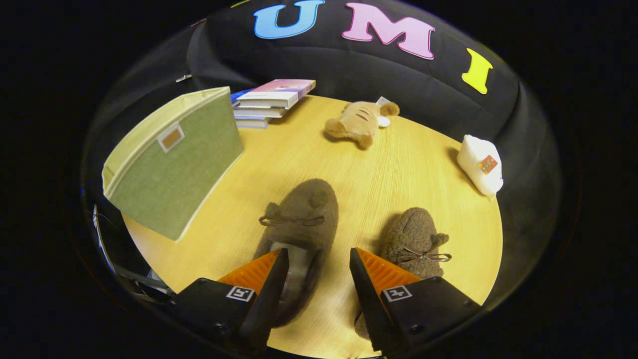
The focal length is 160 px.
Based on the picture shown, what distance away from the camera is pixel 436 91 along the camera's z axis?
41.8 centimetres

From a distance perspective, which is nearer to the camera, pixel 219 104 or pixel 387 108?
pixel 219 104

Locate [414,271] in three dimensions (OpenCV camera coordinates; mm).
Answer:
(101, 109, 136)

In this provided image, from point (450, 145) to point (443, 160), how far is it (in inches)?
5.77

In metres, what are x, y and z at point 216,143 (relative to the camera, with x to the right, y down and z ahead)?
(-0.196, -0.089, 0.245)

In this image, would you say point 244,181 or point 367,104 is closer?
point 244,181

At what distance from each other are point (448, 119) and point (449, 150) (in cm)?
25.5

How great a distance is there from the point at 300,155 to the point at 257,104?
0.653ft

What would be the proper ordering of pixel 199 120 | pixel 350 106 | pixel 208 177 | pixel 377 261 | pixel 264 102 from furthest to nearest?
pixel 350 106, pixel 264 102, pixel 208 177, pixel 199 120, pixel 377 261

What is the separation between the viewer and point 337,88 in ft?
1.837

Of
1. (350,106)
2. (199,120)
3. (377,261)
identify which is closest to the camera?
(377,261)

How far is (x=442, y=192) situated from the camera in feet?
0.978

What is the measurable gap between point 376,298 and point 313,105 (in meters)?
0.598

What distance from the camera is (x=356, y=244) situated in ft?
0.747

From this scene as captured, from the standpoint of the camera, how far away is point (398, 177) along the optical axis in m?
0.316

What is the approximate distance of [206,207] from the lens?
0.248 meters

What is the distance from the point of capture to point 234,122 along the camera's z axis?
26.8cm

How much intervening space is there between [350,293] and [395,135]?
1.465 ft

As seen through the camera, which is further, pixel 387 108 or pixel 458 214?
pixel 387 108

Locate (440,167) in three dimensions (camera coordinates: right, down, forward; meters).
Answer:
(0.309, -0.057, 0.349)

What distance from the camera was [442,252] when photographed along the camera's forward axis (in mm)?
213

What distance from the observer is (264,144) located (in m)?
0.363

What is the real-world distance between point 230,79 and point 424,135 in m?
0.997
